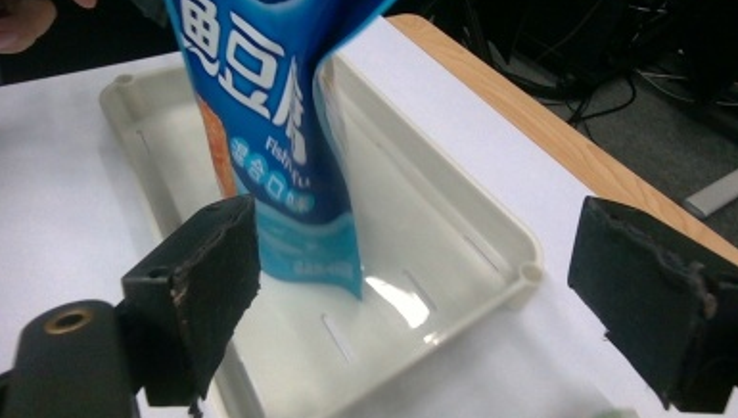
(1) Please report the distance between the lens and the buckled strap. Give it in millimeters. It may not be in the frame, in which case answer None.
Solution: None
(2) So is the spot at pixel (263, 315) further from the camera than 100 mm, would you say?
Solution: Yes.
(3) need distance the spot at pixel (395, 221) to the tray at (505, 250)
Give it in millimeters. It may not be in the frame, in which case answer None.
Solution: 81
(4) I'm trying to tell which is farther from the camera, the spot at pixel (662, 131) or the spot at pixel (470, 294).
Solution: spot at pixel (662, 131)
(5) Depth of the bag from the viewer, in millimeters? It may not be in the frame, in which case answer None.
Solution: 169
